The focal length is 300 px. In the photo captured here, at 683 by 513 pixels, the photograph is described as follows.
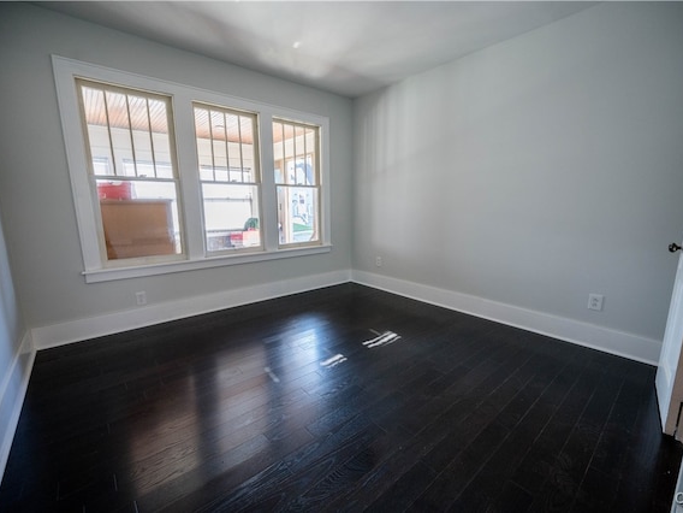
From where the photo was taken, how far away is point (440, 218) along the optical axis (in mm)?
3579

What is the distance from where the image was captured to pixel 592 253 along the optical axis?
8.38ft

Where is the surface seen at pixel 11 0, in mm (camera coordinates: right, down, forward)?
(-2455, -1895, 2211)

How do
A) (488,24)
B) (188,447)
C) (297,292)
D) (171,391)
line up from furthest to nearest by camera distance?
1. (297,292)
2. (488,24)
3. (171,391)
4. (188,447)

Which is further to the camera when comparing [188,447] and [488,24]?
[488,24]

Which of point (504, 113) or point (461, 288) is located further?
point (461, 288)

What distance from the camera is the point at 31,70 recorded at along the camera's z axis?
7.71 feet

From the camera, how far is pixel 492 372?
2.23 meters

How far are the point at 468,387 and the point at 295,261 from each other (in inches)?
108

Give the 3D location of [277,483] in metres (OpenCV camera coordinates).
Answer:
(-0.29, 1.01, 1.34)

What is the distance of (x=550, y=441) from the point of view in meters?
1.59

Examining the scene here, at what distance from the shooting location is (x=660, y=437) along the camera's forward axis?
1616mm

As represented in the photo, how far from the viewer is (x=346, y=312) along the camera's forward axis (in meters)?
3.45

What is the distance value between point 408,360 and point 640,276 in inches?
75.2

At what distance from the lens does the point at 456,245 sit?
11.4 feet

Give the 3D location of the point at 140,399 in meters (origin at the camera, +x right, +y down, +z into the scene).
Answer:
(-1.30, 0.92, 1.92)

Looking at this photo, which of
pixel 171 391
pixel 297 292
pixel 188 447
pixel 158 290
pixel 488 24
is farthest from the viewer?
pixel 297 292

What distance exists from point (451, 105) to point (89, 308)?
416cm

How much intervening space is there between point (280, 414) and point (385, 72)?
362 centimetres

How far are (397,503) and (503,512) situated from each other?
0.42 metres

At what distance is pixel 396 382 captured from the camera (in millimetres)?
2109

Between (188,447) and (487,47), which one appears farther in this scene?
(487,47)

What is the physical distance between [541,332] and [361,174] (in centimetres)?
298
